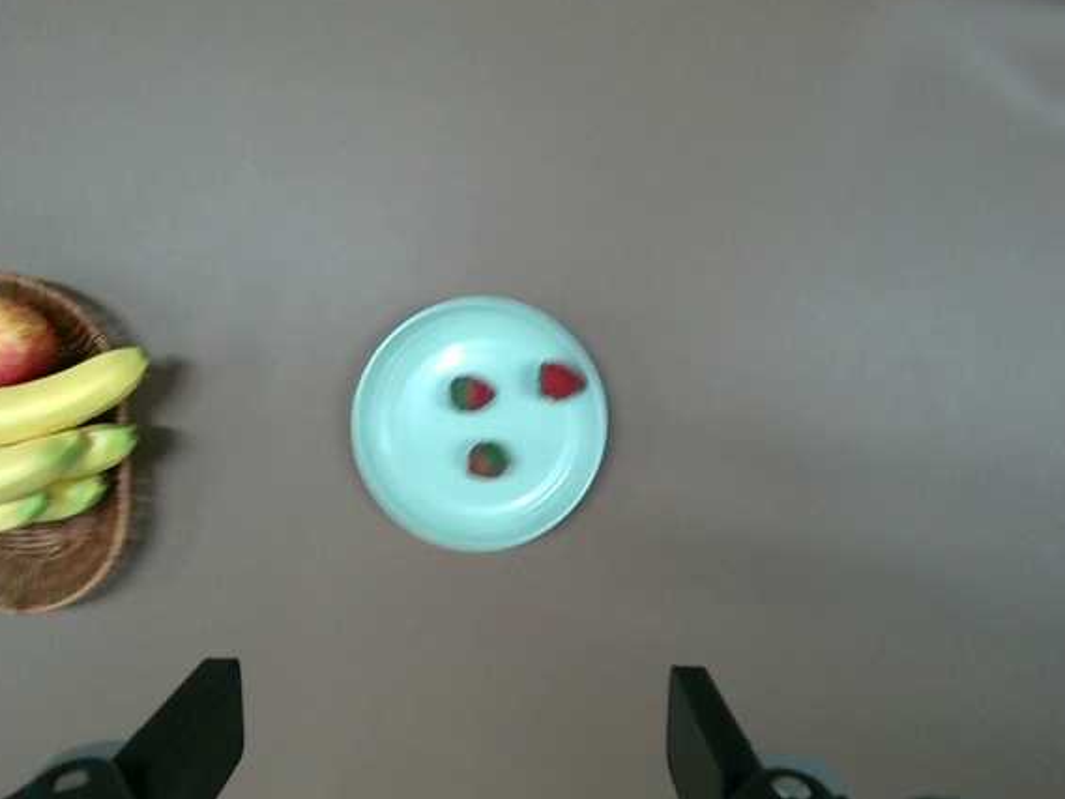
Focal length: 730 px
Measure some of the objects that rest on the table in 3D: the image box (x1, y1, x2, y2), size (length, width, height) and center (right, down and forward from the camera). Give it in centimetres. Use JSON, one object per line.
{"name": "turquoise plate", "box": [352, 298, 608, 552], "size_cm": [20.0, 19.4, 2.0], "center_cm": [-4.3, 2.1, 58.4]}

